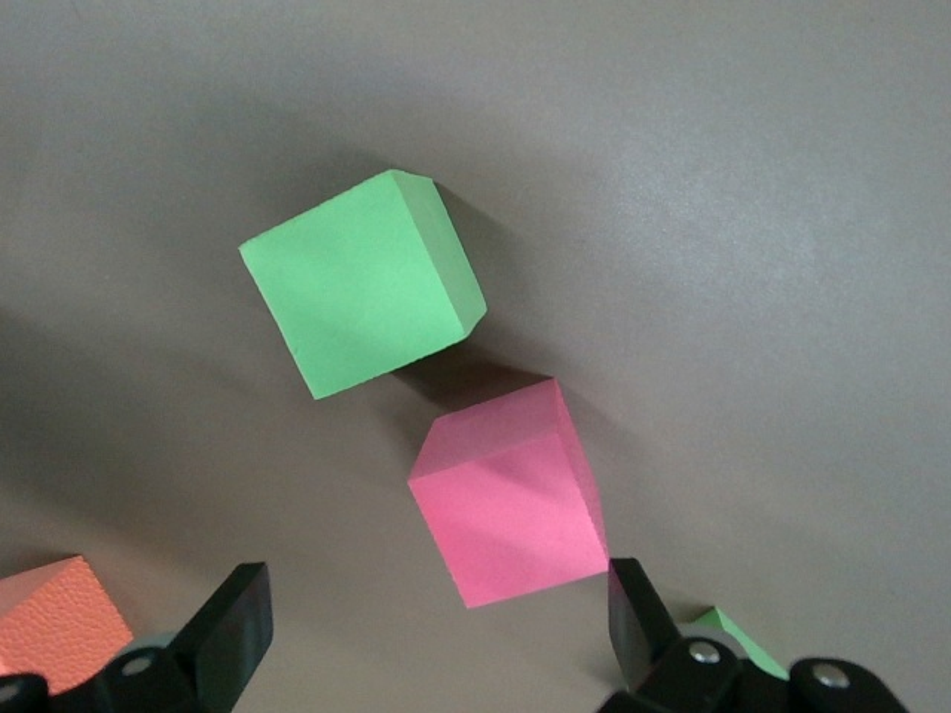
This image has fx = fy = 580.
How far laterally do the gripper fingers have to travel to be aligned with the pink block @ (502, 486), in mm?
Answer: Roughly 19 mm to the right for the pink block @ (502, 486).
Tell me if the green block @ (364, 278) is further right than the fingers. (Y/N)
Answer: N.
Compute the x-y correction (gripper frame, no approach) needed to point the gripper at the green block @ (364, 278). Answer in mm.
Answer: To line the gripper up with the green block @ (364, 278) in its own frame, it should move 26 mm to the left and 83 mm up.
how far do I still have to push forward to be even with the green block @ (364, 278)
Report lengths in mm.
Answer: Close to 33 mm.
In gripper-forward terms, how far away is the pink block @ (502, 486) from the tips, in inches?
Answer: About 1.5 in.
